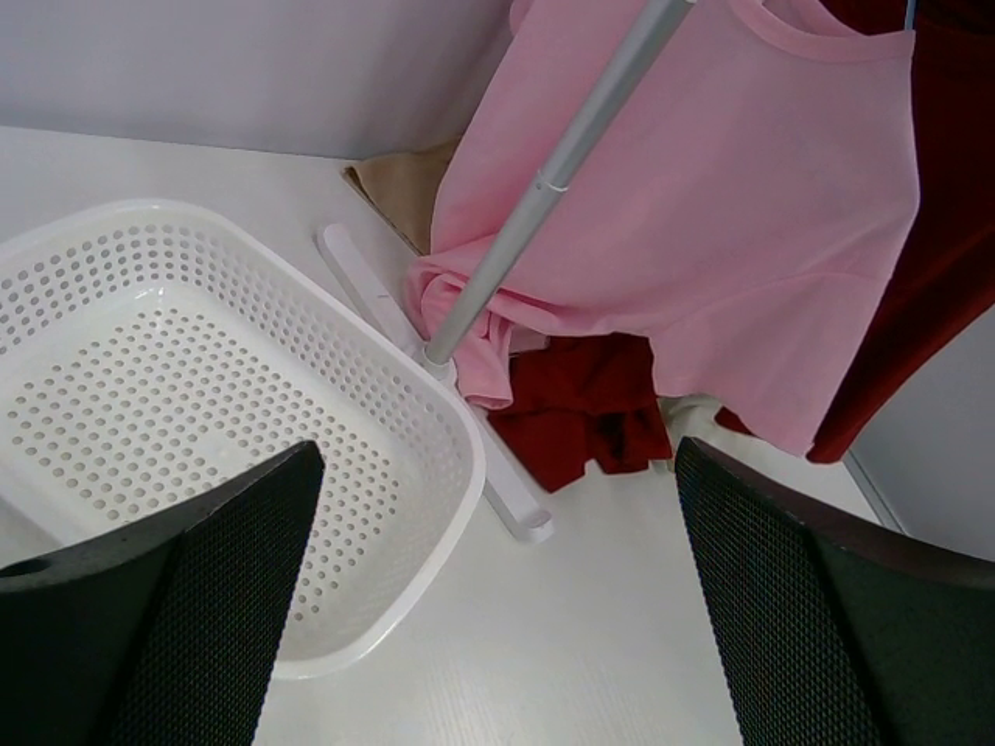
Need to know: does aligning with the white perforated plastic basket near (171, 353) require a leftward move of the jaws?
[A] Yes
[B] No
A
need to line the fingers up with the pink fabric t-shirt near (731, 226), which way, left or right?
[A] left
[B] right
B
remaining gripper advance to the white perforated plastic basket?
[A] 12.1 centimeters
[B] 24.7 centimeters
B
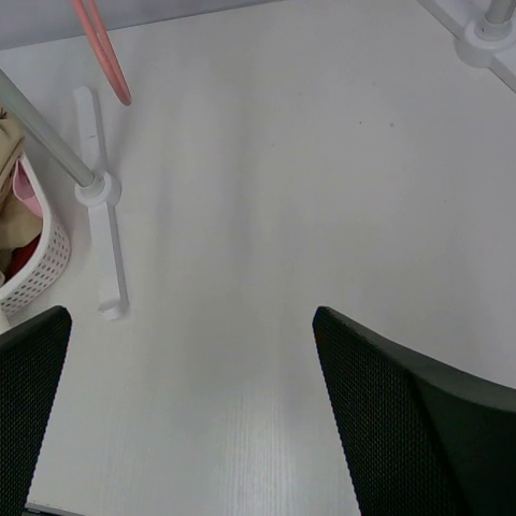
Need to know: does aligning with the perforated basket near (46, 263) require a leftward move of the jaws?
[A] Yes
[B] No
A
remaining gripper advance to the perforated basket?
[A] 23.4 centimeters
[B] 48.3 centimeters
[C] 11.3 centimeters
A
